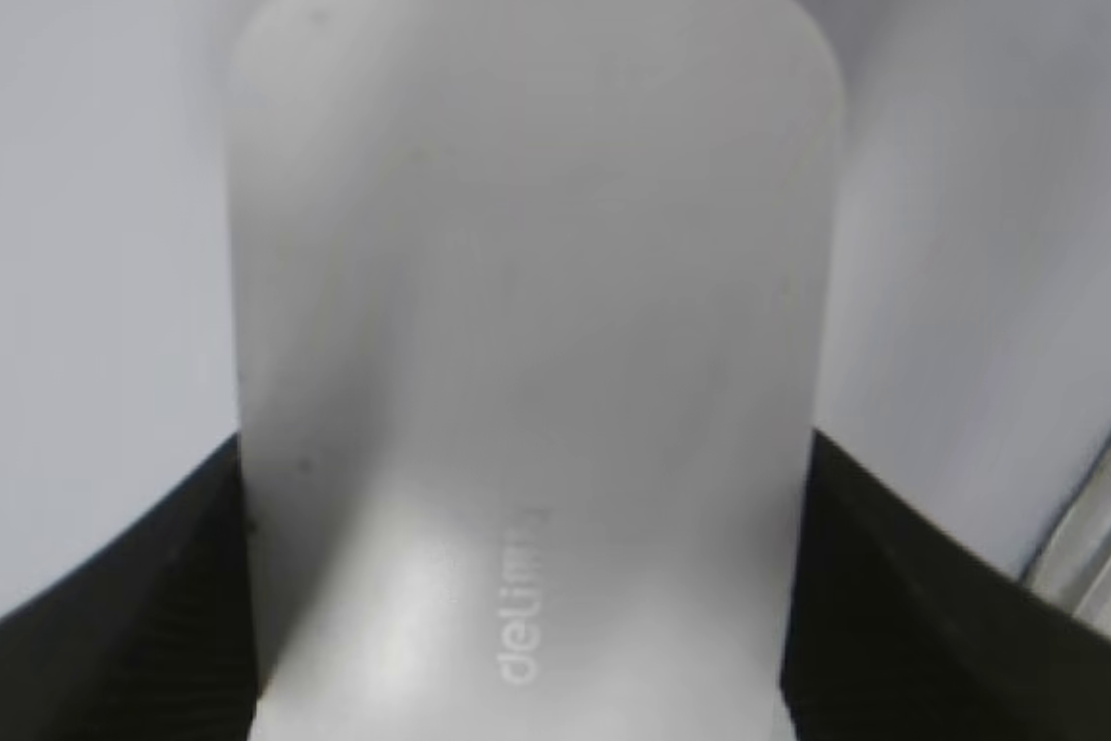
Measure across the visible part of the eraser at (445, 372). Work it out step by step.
Actual size ≈ 5.9 cm
Edge pixels: (238, 372), (814, 372)
Apparent size = 814 − 238 = 576 px
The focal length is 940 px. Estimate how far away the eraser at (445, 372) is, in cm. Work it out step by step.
Depth = focal length × actual size / apparent size = 940 × 5.9 / 576 = 9.6 cm
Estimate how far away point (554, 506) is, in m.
0.10
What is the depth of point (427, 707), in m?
0.10
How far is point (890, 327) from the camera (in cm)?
19.0
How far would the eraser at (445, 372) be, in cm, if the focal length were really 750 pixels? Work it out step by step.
Depth = focal length × actual size / apparent size = 750 × 5.9 / 576 = 7.7 cm
